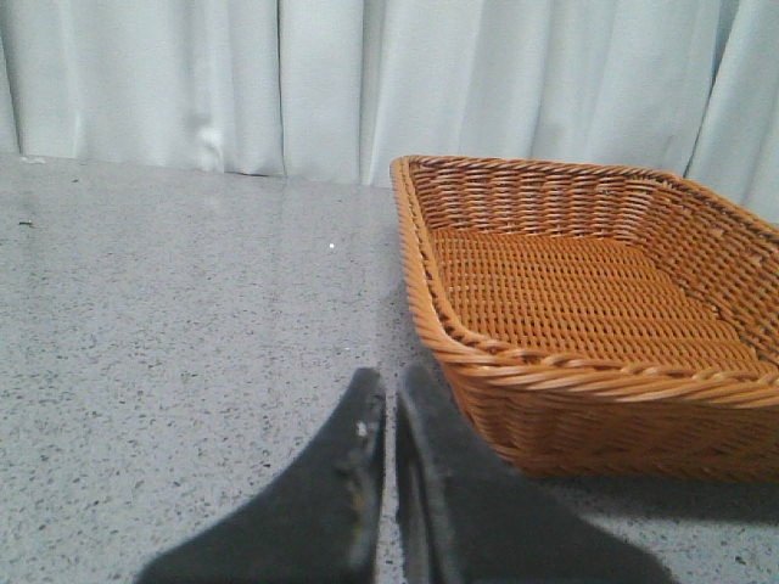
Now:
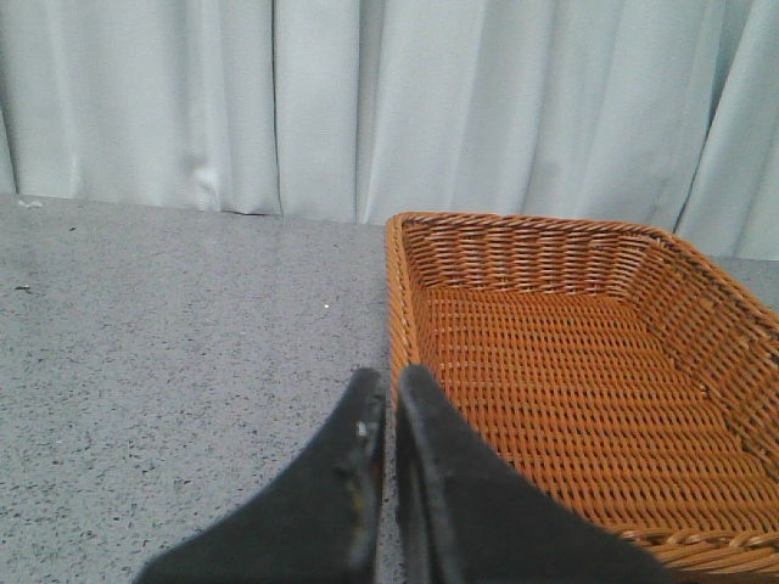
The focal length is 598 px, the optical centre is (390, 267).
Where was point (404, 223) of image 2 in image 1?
[411, 164]
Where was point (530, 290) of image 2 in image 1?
[536, 233]
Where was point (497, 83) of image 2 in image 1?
[501, 39]
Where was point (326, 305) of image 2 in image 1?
[332, 246]
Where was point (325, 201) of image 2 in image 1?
[329, 161]
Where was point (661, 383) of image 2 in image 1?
[672, 306]
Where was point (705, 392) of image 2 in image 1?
[717, 313]
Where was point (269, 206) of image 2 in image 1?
[273, 167]
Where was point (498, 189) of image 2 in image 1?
[502, 149]
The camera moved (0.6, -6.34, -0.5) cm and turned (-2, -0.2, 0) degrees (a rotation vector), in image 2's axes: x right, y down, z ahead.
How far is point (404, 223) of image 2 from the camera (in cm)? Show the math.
Match in image 1: (411, 164)
Lens distortion: small
Corrected for the turn = (411, 164) rotated by (2, 0.2, 0) degrees = (413, 142)
Shift in y = 142 - 223 = -81 px
Pixels from centre = 142 - 267 = -125 px
Depth = (focal length * move down - pixels from centre * move ahead) / shift = (598 * (-6.34) - (-125) * (-0.5)) / (-81) = (-3791.32 - 62.5) / (-81) = -3853.82 / (-81) = 47.6 cm
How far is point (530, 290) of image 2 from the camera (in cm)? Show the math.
Match in image 1: (536, 233)
Lens distortion: small
Corrected for the turn = (536, 233) rotated by (2, 0.2, 0) degrees = (539, 212)
Shift in y = 212 - 290 = -78 px
Pixels from centre = 212 - 267 = -55 px
Depth = (focal length * move down - pixels from centre * move ahead) / shift = (598 * (-6.34) - (-55) * (-0.5)) / (-78) = (-3791.32 - 27.5) / (-78) = -3818.82 / (-78) = 49.0 cm
